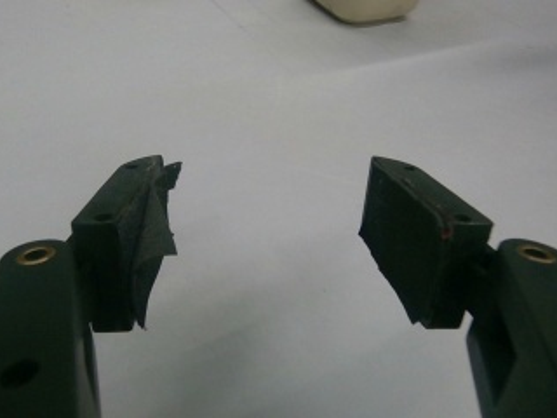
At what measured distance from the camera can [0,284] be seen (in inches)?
2.42

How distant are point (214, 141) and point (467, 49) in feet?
0.762

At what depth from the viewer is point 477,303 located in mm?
79

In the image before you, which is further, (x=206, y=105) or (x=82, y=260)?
(x=206, y=105)

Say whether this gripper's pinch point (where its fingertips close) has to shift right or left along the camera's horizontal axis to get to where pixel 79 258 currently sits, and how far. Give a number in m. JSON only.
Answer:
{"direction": "left", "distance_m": 0.036}

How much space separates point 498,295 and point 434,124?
0.181 m

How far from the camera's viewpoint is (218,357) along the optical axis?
12.4 centimetres

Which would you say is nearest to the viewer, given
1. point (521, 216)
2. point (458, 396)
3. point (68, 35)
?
point (458, 396)

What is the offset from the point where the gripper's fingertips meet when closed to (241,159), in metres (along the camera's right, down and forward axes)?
(-0.015, -0.020, 0.081)

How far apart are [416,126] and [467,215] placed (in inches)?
6.40

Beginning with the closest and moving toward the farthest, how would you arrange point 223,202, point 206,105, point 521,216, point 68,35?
point 223,202
point 521,216
point 206,105
point 68,35

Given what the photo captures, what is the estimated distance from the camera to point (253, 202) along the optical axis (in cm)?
17.1

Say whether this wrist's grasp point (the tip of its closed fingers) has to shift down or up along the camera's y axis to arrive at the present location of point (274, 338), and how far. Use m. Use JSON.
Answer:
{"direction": "down", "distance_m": 0.050}

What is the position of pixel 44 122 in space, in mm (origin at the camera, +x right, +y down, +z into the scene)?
(-121, -44, 184)

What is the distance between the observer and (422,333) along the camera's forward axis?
5.61 inches

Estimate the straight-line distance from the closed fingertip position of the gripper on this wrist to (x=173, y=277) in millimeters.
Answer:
57

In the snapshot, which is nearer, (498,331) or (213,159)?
(498,331)

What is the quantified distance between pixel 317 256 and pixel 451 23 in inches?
11.37

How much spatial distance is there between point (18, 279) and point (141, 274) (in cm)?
2.7

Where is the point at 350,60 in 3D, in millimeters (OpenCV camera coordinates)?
(51, -106, 273)

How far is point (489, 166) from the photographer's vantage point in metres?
0.214

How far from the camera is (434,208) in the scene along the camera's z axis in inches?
3.29

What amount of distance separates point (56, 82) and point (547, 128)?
299 millimetres

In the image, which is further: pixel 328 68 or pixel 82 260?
pixel 328 68

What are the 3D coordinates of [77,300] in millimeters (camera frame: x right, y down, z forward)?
(-34, 16, 61)

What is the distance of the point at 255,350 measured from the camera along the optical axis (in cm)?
12.8

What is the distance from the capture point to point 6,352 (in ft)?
0.163
